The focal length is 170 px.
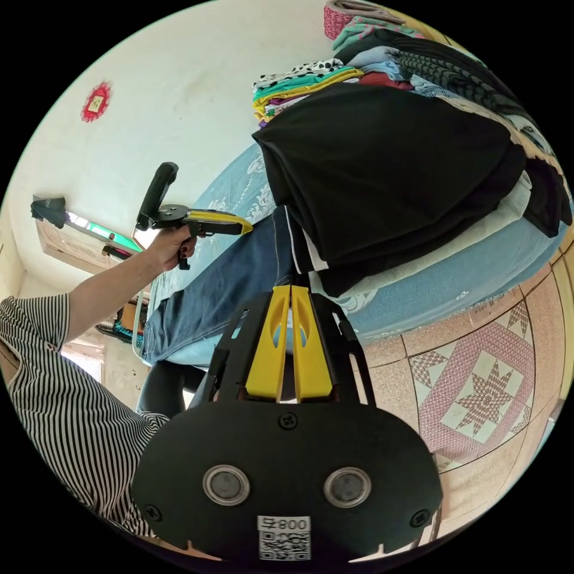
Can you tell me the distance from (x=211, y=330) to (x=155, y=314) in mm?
713

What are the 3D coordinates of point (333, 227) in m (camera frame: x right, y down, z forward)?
(0.046, -0.069, 0.168)

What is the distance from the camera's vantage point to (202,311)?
1.708 feet

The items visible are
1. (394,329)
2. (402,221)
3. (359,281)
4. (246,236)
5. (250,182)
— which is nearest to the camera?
(402,221)

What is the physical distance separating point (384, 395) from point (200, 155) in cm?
182.1

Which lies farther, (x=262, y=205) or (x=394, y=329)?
(x=262, y=205)

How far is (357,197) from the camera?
6.65 inches

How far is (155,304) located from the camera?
3.705 feet

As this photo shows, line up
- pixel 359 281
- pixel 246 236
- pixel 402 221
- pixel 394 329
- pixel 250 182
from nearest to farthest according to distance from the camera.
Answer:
pixel 402 221, pixel 359 281, pixel 394 329, pixel 246 236, pixel 250 182

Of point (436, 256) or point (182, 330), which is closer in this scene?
point (436, 256)

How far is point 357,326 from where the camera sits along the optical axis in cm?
28.6

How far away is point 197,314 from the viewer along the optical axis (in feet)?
1.770

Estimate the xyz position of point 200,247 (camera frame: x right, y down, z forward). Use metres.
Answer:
(-0.439, -0.221, 0.742)

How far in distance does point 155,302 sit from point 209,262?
950 millimetres

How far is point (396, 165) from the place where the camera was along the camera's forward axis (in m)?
0.158

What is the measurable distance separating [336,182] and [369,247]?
89mm

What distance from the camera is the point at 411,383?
2.061 ft

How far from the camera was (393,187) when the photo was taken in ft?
0.531

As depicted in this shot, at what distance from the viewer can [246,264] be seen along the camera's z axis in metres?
0.436

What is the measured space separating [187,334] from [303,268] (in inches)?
22.15

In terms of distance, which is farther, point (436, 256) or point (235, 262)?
point (235, 262)

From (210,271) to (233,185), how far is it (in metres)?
0.507

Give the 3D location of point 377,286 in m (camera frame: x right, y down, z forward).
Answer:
(0.127, -0.009, 0.225)
